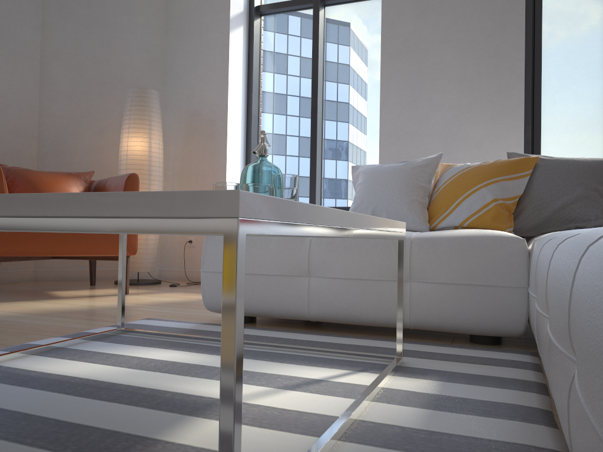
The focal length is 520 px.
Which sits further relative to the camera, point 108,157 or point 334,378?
point 108,157

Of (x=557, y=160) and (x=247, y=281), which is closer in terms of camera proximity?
(x=247, y=281)

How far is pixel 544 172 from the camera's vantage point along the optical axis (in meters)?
2.49

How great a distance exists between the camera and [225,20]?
4434 mm

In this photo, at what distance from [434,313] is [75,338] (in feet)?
4.21

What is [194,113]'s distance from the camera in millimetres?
4523

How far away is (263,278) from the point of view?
2.20m

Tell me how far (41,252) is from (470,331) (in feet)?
8.00

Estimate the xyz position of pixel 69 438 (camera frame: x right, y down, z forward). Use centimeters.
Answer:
(-43, 39, 96)

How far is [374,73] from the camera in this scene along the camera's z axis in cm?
443

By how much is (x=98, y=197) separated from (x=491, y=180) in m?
2.16

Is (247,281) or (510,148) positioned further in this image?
(510,148)

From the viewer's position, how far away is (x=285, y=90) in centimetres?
472

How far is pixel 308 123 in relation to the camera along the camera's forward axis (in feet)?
15.2

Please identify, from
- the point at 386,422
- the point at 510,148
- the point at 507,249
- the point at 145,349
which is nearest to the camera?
the point at 386,422

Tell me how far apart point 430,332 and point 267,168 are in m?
1.15

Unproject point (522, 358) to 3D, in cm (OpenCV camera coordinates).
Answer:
(72, 43, 170)

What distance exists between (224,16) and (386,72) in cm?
153

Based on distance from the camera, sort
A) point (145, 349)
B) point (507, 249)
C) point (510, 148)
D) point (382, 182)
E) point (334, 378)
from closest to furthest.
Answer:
1. point (334, 378)
2. point (145, 349)
3. point (507, 249)
4. point (382, 182)
5. point (510, 148)

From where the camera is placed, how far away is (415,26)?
12.6ft

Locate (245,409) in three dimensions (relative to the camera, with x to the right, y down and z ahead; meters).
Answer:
(-0.12, 0.40, 1.14)

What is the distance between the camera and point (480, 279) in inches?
74.2

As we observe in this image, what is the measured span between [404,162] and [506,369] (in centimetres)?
154
